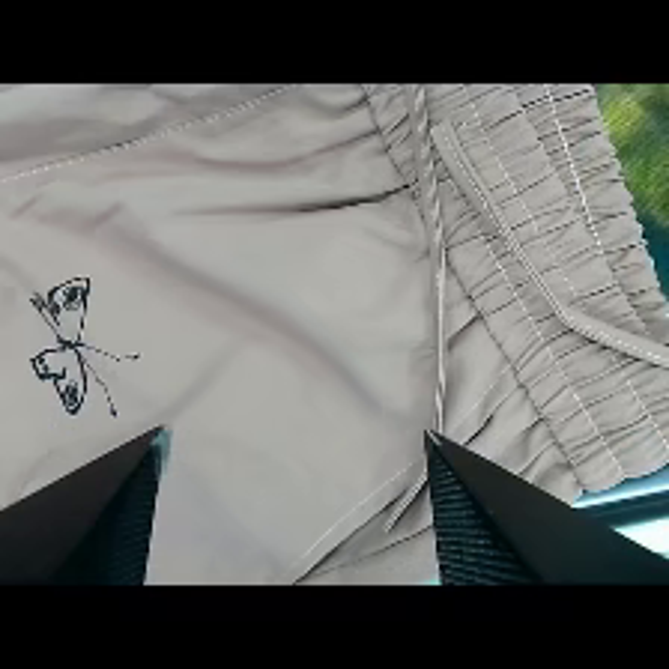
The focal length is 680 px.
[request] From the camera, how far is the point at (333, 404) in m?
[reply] 0.323
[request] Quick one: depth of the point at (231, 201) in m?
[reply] 0.322
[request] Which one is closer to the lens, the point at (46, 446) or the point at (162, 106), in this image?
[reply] point at (162, 106)
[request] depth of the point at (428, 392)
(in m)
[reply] 0.309
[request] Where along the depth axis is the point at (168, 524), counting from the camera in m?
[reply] 0.358
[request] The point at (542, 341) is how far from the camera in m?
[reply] 0.291
